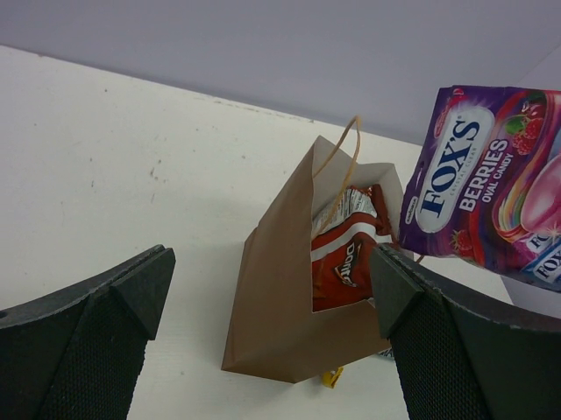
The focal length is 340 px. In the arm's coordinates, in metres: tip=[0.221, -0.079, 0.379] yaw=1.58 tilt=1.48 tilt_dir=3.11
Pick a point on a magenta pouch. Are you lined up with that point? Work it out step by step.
Magenta pouch: pixel (491, 201)
Where the gripper would land if lowered straight down: (161, 395)
Gap right in the picture ≈ 0.153 m
Gap up in the picture ≈ 0.071 m
Picture right, in the arm's axes = (cos(yaw), sin(yaw)) = (cos(1.58), sin(1.58)) = (-0.009, 1.000)
Picture up, in the arm's axes = (-sin(yaw), cos(yaw)) = (-1.000, -0.009)
Move = gap right × picture right + gap up × picture up = 0.153 × (-0.009, 1.000) + 0.071 × (-1.000, -0.009) = (-0.072, 0.152) m
Target = tip + move = (0.221, -0.079) + (-0.072, 0.152) = (0.149, 0.073) m
Length of the move = √((-0.072)² + 0.152²) = 0.168 m
Lined up (within 0.02 m)? 0.168 ≥ 0.02, so no
